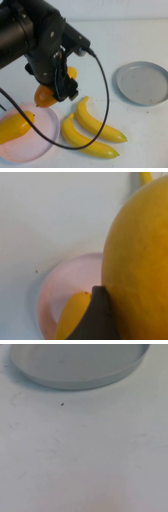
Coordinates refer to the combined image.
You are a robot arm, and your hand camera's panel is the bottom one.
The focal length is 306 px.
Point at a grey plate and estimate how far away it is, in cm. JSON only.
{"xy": [136, 353], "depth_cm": 40.8}
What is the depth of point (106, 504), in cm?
25.1
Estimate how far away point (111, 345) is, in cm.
42.9
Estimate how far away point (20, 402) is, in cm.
34.3
